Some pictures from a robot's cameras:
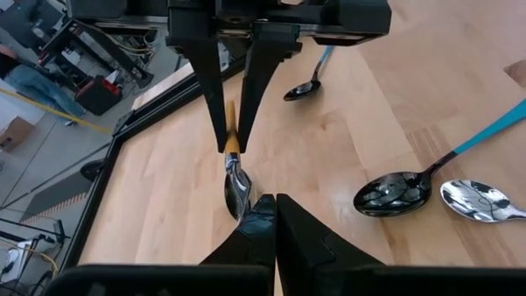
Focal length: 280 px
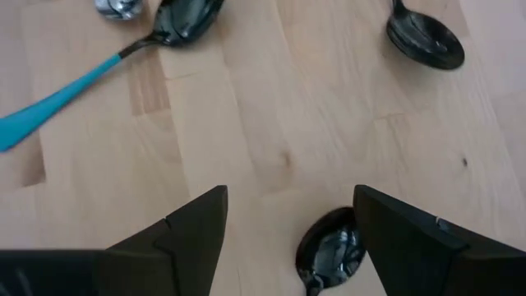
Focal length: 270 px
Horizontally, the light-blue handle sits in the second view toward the left.
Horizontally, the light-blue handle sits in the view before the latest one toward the right.
